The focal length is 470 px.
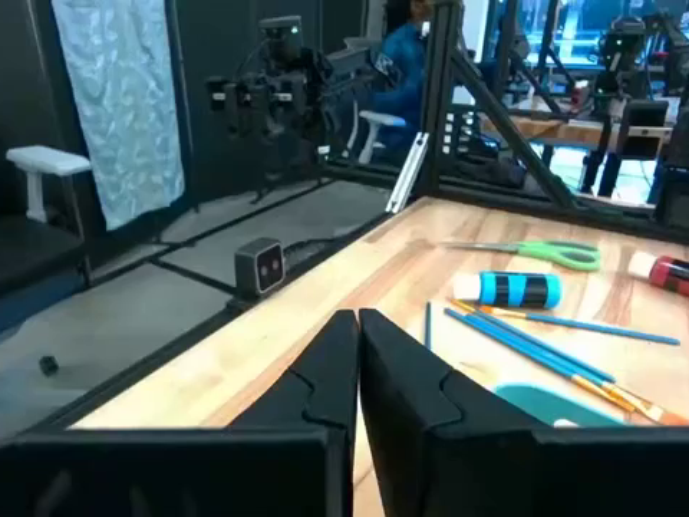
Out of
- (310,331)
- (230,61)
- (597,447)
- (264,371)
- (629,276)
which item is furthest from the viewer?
(230,61)

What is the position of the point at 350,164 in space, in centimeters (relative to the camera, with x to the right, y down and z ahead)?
(1.1, -18.3, 91.3)

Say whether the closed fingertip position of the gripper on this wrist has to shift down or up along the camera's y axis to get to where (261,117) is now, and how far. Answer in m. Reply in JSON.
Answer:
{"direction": "up", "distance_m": 0.243}

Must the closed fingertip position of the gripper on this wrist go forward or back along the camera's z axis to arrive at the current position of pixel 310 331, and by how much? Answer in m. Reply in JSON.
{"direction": "forward", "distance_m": 0.317}

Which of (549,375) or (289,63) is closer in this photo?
(549,375)

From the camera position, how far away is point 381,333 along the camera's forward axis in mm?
91

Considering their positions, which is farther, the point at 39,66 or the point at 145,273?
the point at 145,273

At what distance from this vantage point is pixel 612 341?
1.413ft

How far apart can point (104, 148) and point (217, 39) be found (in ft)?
3.065

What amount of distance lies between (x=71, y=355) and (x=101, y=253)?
0.833 meters

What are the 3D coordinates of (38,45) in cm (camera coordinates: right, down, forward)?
(-122.0, -84.8, 178.0)

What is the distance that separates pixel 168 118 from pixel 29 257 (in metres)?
1.793

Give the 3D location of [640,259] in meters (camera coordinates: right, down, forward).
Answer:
(0.342, 0.001, 0.554)

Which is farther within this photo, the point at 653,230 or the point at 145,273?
the point at 145,273

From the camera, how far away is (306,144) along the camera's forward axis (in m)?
0.891

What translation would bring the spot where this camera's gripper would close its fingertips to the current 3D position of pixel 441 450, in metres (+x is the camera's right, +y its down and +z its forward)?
(0.006, 0.005, -0.054)

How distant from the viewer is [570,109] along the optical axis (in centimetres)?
176.1

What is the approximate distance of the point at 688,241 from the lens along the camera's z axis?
641 millimetres

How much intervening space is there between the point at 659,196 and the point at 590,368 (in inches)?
15.72

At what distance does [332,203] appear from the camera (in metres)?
3.217

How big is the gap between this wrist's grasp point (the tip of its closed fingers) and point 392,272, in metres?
0.433

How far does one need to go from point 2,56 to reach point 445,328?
2153 millimetres

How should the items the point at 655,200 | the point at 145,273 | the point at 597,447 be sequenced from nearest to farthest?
the point at 597,447, the point at 655,200, the point at 145,273

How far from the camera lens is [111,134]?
2.143 meters

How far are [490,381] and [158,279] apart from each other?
1.983 meters

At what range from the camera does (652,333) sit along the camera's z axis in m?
0.442

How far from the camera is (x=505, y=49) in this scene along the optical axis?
69.49 inches
